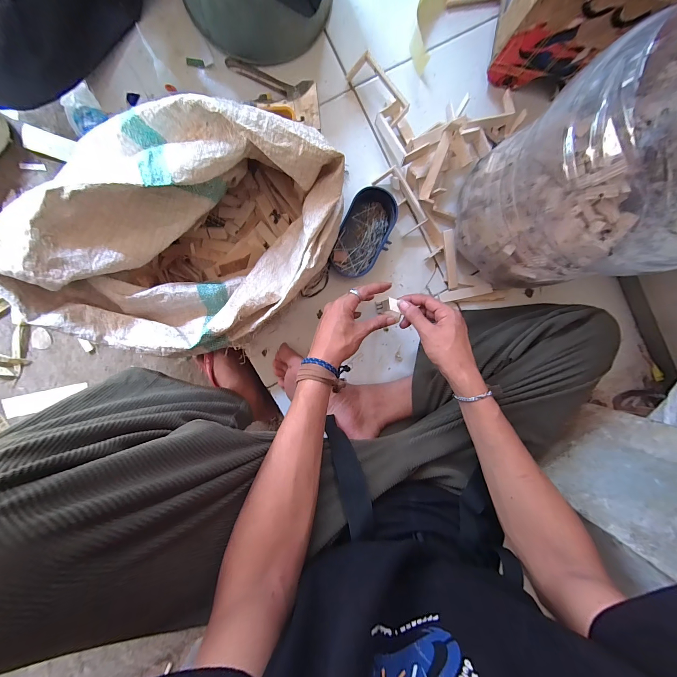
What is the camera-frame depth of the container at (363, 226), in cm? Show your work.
Edges: (382, 187), (348, 278)
Physical size across the view: about 17.3 cm
Apparent size = sqrt((382 - 348)^2 + (278 - 187)^2) = 97 px
Focal length: about 290 px
Depth = focal length * physical size / apparent size = 290 * 17.3 / 97 = 51.7 cm
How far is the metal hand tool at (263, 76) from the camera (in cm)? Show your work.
Edges: (225, 64), (310, 88)
Physical size across the view: about 14.8 cm
Apparent size = sqrt((310 - 225)^2 + (88 - 64)^2) = 88 px
Depth = focal length * physical size / apparent size = 290 * 14.8 / 88 = 48.8 cm
